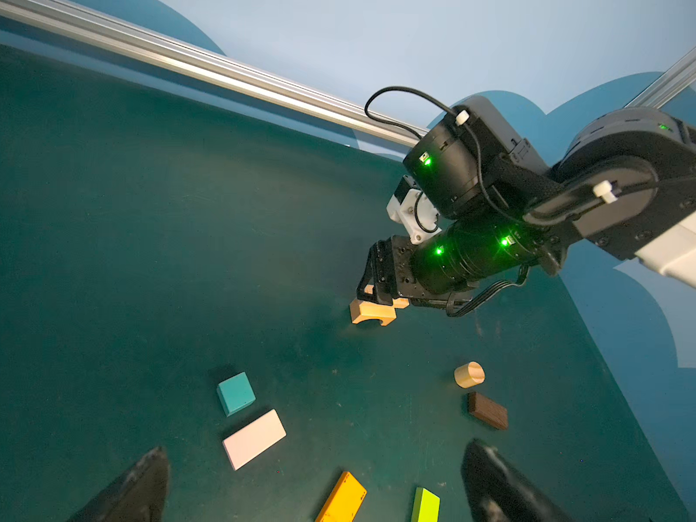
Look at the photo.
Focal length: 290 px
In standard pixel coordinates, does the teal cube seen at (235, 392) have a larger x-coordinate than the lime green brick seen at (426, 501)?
No
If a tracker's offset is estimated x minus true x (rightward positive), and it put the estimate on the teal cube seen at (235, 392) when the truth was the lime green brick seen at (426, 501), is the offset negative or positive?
Negative
